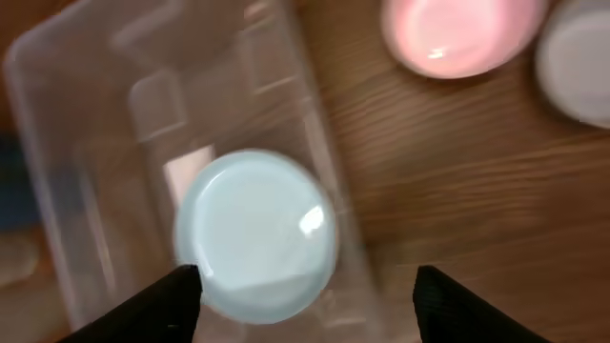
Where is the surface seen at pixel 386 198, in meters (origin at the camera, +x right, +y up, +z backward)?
(0.089, -0.030, -0.328)

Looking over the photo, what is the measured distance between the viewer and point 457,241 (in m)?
0.31

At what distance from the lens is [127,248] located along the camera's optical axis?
0.36 meters

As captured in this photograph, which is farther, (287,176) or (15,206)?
(15,206)

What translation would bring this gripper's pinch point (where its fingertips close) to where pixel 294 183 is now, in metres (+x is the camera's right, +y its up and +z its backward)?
(-0.009, 0.021, -0.240)

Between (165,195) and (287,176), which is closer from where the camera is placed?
(287,176)

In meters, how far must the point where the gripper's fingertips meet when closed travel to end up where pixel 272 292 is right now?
0.27

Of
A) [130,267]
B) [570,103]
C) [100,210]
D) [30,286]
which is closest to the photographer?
[570,103]

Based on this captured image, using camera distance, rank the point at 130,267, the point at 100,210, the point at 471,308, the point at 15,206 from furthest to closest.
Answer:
the point at 15,206 → the point at 130,267 → the point at 100,210 → the point at 471,308

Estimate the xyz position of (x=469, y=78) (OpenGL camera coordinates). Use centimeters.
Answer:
(16.4, 9.0, -30.1)

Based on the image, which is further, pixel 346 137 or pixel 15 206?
pixel 15 206

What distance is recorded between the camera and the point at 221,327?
0.39 m

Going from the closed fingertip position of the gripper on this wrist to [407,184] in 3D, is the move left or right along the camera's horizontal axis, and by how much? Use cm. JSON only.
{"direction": "right", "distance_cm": 11.0}

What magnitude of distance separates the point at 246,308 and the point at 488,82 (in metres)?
0.34

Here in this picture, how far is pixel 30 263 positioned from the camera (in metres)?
0.48

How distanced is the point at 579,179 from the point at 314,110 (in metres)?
0.26

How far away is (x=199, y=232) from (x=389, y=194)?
226 millimetres

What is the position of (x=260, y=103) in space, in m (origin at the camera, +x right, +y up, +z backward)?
(-0.049, 0.079, -0.364)

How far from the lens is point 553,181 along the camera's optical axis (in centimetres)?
28.5

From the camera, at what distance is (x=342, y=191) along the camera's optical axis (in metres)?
0.34

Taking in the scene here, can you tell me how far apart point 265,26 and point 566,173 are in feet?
1.12

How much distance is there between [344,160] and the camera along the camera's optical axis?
339 mm

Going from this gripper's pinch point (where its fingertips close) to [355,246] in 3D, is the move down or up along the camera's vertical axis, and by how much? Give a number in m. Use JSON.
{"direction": "down", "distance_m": 0.049}

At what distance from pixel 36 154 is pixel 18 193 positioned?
0.18 m

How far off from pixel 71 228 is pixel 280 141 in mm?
231

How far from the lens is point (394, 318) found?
0.33m

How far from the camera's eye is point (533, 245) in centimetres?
29.2
